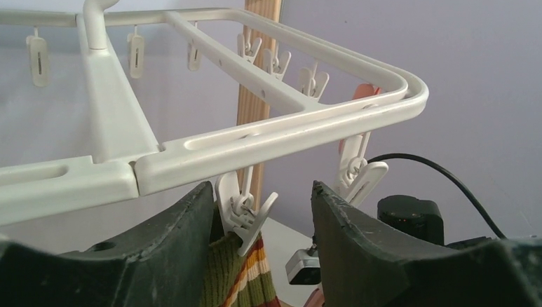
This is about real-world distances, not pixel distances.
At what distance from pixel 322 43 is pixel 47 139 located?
41.8 centimetres

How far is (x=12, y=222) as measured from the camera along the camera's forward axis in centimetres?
9.1

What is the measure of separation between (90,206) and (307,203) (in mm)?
813

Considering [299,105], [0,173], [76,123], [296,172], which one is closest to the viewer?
[0,173]

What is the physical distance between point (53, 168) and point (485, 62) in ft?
2.419

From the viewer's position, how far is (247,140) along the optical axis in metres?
0.126

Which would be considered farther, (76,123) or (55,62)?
(76,123)

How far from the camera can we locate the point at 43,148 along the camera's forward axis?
0.434 meters

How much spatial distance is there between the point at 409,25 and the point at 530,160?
0.370 meters

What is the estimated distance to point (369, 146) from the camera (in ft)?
2.507

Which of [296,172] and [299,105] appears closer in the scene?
[299,105]

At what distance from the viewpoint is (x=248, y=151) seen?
12.6 centimetres

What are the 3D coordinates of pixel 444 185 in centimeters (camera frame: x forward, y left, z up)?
(69.5, -39.9, -7.3)

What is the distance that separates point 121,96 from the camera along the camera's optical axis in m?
0.153

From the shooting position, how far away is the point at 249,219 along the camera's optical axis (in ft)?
0.501

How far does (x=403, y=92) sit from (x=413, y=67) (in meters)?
0.576

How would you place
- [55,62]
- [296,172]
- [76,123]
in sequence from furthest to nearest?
[296,172]
[76,123]
[55,62]

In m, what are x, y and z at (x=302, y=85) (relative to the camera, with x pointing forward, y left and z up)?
(0.277, -0.029, 0.063)

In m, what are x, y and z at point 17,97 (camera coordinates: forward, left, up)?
(0.391, 0.338, 0.075)

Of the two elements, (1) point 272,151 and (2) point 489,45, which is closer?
(1) point 272,151

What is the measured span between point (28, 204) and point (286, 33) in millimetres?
267

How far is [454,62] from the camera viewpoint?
632 mm

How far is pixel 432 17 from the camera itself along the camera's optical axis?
2.072 feet
